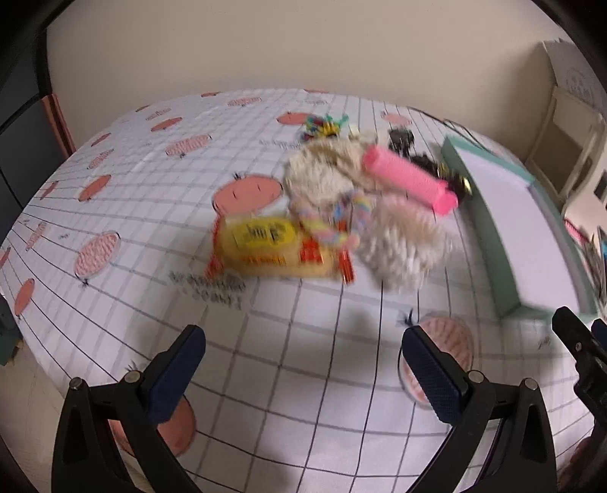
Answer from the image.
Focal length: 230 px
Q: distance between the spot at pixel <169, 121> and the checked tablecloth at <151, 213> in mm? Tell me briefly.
Around 331 mm, point to point.
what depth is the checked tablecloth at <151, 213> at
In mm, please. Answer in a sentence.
It's about 207 mm away.
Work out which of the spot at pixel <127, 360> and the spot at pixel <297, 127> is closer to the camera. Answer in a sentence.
The spot at pixel <127, 360> is the nearer one.
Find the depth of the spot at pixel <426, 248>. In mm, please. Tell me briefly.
Maybe 149 mm.
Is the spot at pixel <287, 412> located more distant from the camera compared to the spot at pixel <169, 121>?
nope
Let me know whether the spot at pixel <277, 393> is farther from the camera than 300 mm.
nope
